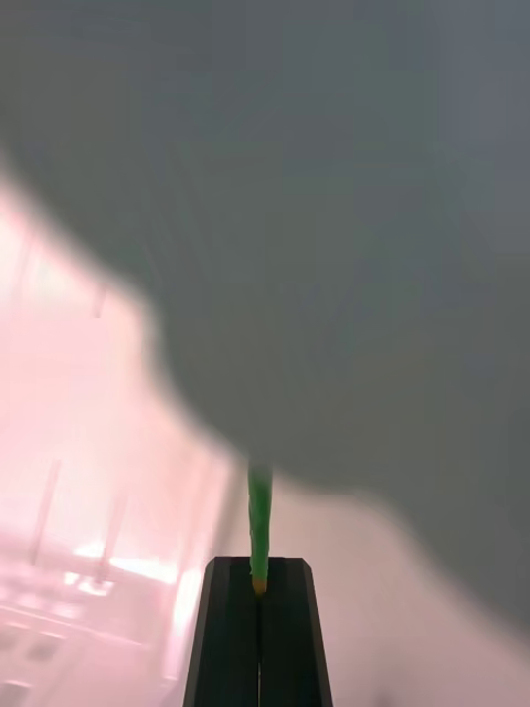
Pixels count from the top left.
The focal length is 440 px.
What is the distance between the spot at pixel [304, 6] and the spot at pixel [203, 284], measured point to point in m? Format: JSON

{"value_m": 0.220}

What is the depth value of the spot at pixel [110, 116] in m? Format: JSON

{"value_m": 0.311}

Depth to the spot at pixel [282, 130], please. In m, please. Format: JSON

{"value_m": 0.312}

